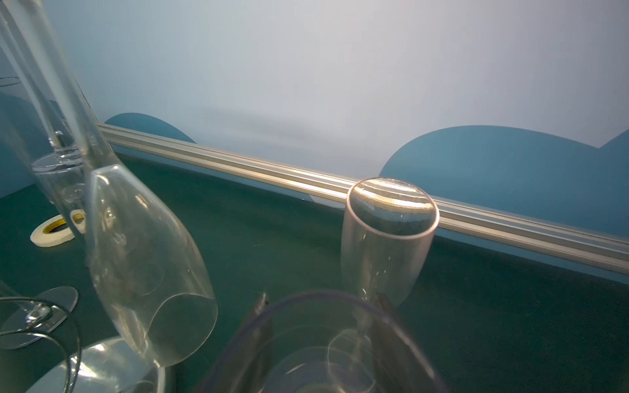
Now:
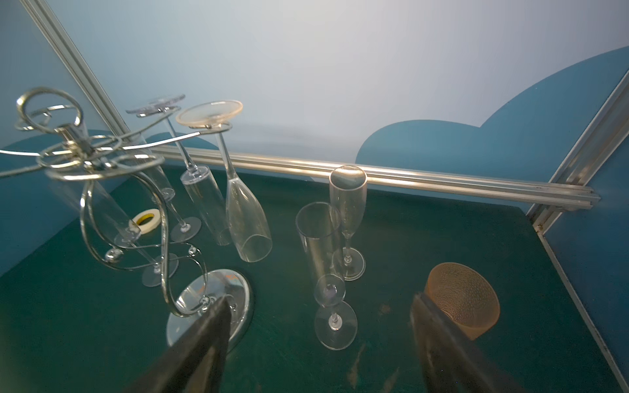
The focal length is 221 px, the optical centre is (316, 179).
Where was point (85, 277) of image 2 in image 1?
out of view
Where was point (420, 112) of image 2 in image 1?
[497, 111]
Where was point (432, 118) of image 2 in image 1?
[516, 122]
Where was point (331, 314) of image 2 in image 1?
out of view
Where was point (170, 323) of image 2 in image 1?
out of view
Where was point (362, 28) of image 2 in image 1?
out of view
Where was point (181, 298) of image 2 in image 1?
out of view
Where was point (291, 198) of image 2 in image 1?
[278, 223]
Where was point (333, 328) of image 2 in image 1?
out of view
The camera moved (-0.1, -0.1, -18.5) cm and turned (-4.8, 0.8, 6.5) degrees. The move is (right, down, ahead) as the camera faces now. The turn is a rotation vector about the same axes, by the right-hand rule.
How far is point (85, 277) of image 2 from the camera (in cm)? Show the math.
In image 1: out of view, so can't triangulate
Estimated depth ≈ 47.6 cm
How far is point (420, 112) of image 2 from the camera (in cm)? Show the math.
In image 1: (497, 111)
Lens distortion: small
With the camera's turn undone = (497, 111) rotated by (4.8, -0.8, -6.5) degrees = (488, 70)
Disparity in x = 488 − 420 = 68 px
Pixels from centre = 488 − 316 = 172 px
Depth = (focal length × move right − pixels from centre × move ahead) / disparity = (221 × (-0.1) − 172 × (-18.5)) / 68 = (-22.1 − (-3182)) / 68 = 3159.9 / 68 = 46.5 cm
